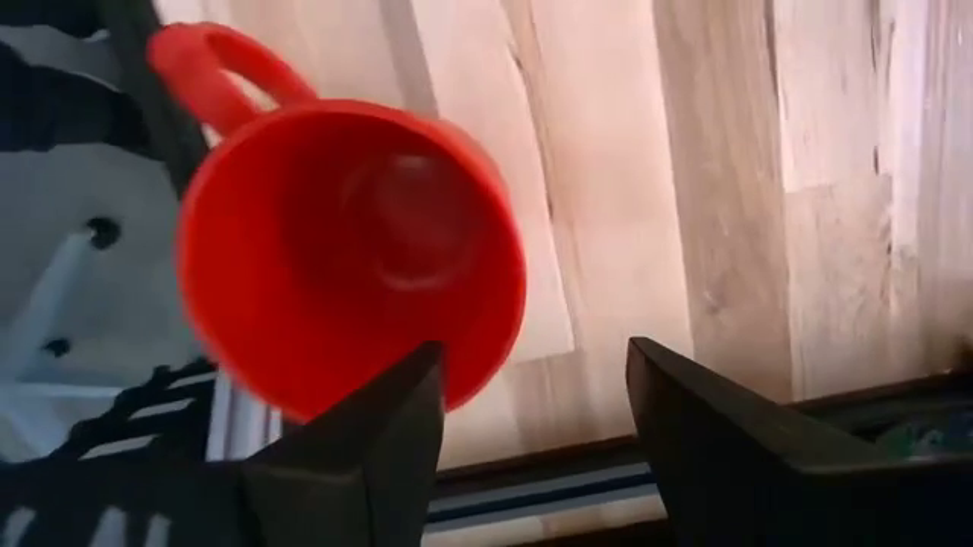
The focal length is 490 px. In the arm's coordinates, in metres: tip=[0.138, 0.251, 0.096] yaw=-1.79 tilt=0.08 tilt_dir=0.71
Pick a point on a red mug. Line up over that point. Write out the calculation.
Red mug: at (350, 249)
Where the gripper would land: (538, 239)
Gap right in the image ≈ -0.077 m
Gap up in the image ≈ -0.002 m
Image right, in the arm's axes = (cos(yaw), sin(yaw)) = (cos(-1.79), sin(-1.79)) = (-0.217, -0.976)
Image up, in the arm's axes = (-sin(yaw), cos(yaw)) = (0.976, -0.217)
Move = gap right * image right + gap up * image up = -0.077 * (-0.217, -0.976) + (-0.002) * (0.976, -0.217) = (0.015, 0.076) m
Target = tip + move = (0.138, 0.251) + (0.015, 0.076) = (0.153, 0.327) m
Length of the move = sqrt(0.015^2 + 0.076^2) = 0.077 m
Already lined up (within 0.02 m)? 0.077 >= 0.02, so no
